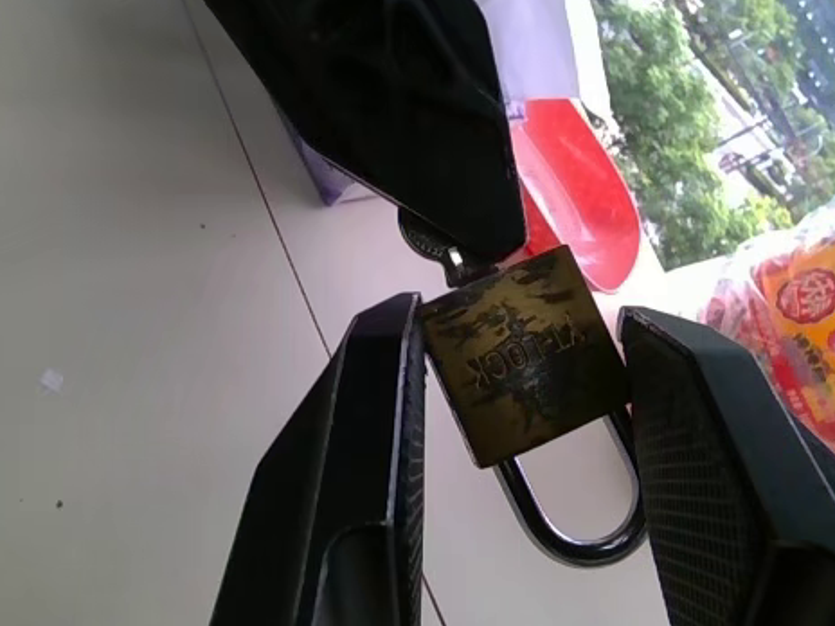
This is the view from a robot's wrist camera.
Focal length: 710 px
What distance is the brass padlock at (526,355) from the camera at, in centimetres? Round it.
10 cm
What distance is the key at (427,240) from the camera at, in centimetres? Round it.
10 cm
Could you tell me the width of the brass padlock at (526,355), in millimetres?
24 mm
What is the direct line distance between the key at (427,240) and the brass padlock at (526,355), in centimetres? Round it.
2 cm
